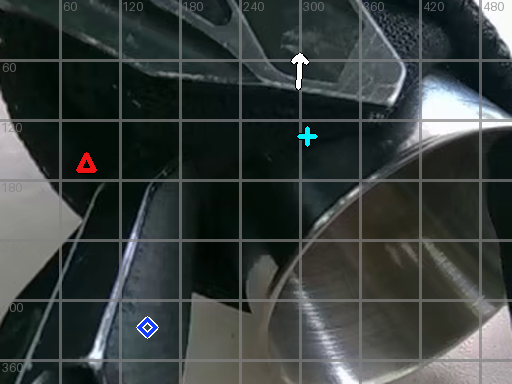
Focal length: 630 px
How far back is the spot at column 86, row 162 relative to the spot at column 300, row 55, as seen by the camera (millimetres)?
20 mm.
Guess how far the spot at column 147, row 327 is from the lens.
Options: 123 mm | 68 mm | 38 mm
68 mm
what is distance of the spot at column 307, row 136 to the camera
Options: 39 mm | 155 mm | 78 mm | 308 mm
78 mm
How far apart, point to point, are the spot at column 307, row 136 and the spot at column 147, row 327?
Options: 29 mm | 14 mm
29 mm
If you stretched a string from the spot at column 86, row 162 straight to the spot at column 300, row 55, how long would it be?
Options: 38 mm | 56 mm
38 mm
